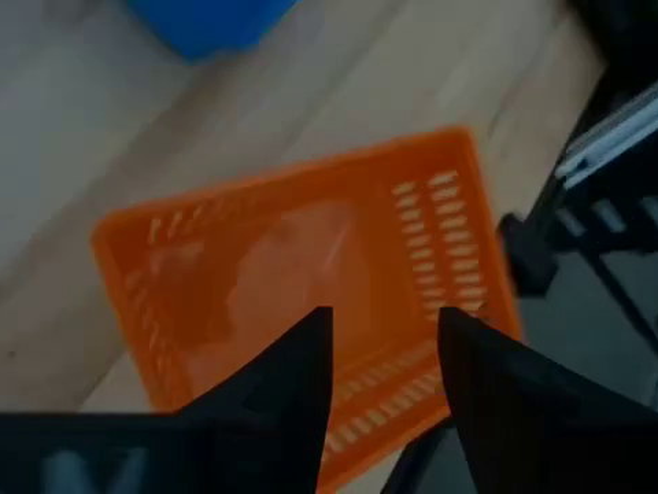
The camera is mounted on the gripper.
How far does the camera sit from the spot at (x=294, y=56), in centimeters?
Around 21.9 centimeters.
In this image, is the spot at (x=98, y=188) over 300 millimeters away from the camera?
no
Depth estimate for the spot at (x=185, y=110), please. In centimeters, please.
Around 19.5 centimeters.
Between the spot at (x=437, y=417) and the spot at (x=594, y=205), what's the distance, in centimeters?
Around 35.8 centimeters.
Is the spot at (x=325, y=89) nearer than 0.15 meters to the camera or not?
no
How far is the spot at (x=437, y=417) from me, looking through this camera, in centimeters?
It's roughly 18.8 centimeters from the lens.
